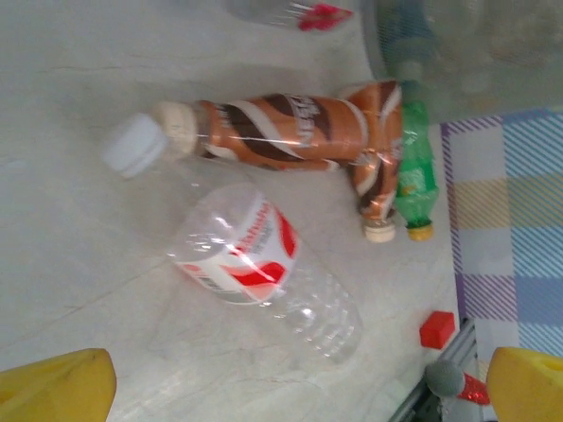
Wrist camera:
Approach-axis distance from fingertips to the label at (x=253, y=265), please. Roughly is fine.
11cm

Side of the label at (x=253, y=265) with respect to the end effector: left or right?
left

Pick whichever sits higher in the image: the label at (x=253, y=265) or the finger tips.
the label at (x=253, y=265)

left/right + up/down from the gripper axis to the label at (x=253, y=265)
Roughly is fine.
3cm left / 4cm down

